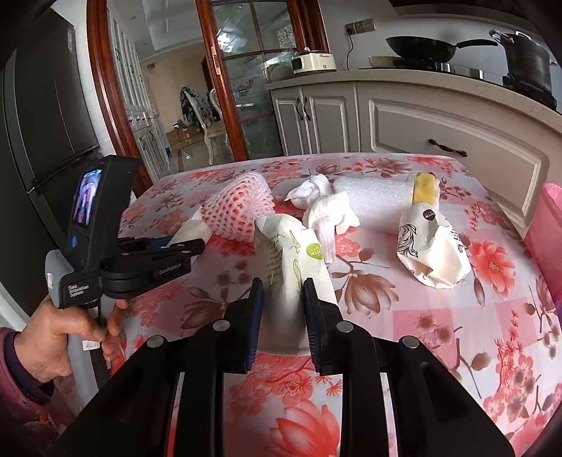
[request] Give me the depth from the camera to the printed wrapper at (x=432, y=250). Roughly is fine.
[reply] around 145 millimetres
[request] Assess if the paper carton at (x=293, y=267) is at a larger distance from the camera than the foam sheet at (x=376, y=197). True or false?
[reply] false
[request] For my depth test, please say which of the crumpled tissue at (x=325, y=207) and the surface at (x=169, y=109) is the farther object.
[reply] the surface at (x=169, y=109)
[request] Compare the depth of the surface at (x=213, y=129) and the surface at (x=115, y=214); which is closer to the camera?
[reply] the surface at (x=115, y=214)
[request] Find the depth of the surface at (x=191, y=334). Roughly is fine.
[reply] around 173 millimetres
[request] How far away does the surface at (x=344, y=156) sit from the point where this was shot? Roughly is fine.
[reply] around 424 millimetres
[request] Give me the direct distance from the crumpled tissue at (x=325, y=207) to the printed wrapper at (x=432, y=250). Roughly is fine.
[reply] around 111 millimetres
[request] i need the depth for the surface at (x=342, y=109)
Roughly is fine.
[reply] around 750 millimetres
